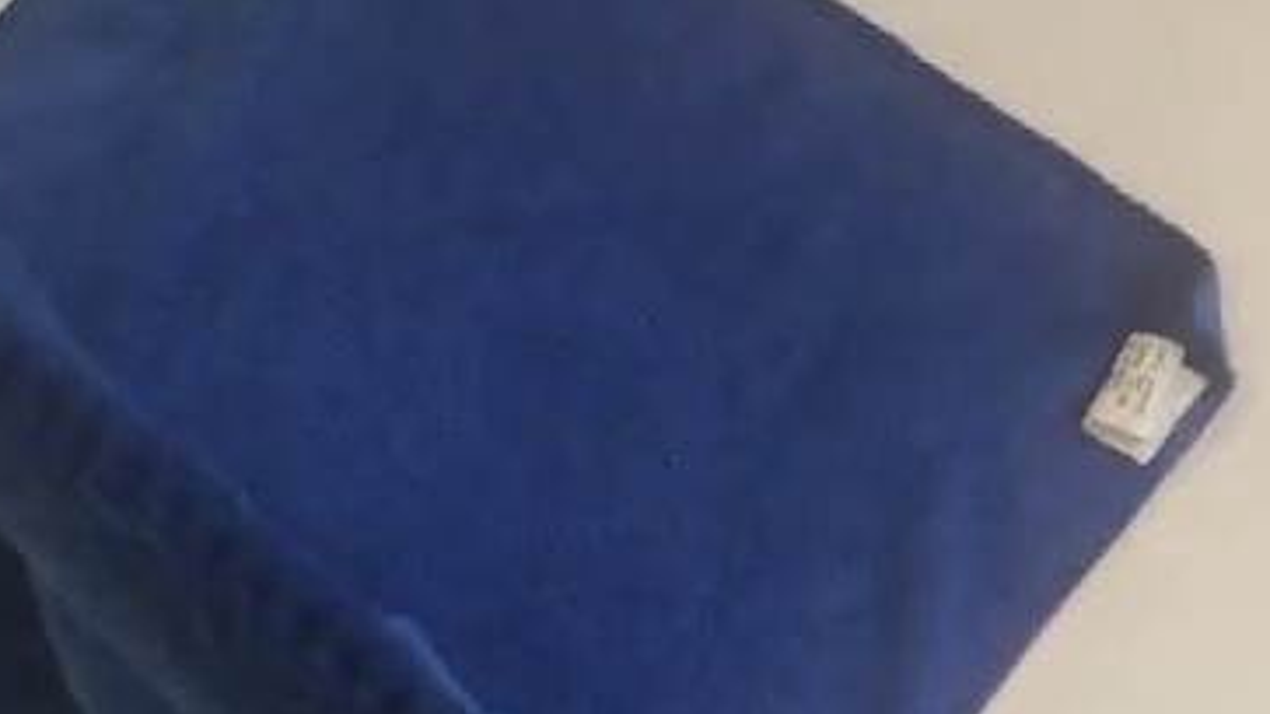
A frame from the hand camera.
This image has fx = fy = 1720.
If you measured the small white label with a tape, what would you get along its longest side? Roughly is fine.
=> approx. 3 cm
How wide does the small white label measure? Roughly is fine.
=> approx. 2 cm
